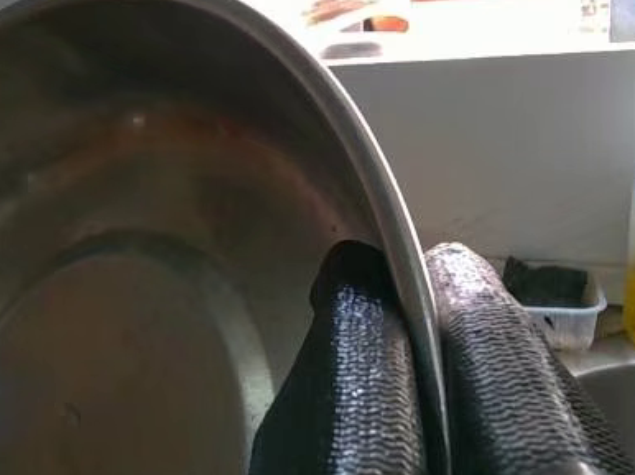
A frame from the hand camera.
Input: I'd like the distance from the camera to the plate at (99, 367).
A) 7 centimeters
B) 10 centimeters
C) 16 centimeters
Output: C
Input: From the camera's point of view, how much farther is the point at (117, 176) than the point at (333, 285)?
A) 9 centimeters
B) 15 centimeters
C) 25 centimeters
Output: A
Input: In this picture, how far from the camera is the point at (321, 270)?
A) 15 centimeters
B) 9 centimeters
C) 26 centimeters
Output: B
Input: I want the one farther from the camera, the point at (477, 342) or the point at (117, 161).
A) the point at (117, 161)
B) the point at (477, 342)
Output: A
Input: Which of the point at (64, 326) and the point at (495, 314) is at the greater distance from the camera?
A) the point at (495, 314)
B) the point at (64, 326)
Output: B
